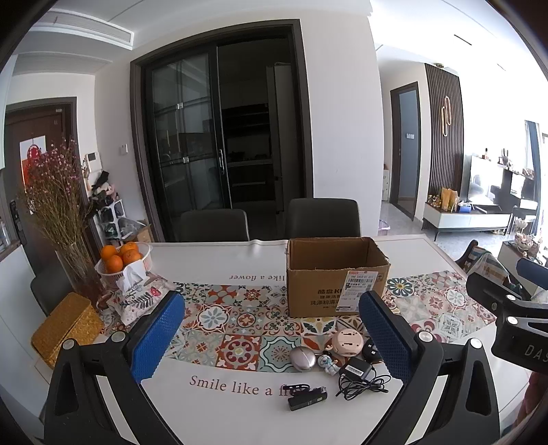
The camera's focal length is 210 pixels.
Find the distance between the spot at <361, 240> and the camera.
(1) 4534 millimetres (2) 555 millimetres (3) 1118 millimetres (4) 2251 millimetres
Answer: (2)
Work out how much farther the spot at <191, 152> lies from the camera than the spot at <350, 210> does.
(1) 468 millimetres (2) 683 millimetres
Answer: (2)
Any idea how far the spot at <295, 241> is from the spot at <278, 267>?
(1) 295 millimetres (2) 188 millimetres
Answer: (2)
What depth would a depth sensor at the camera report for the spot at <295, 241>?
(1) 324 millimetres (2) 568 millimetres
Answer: (2)
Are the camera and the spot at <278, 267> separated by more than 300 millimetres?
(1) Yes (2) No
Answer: (1)
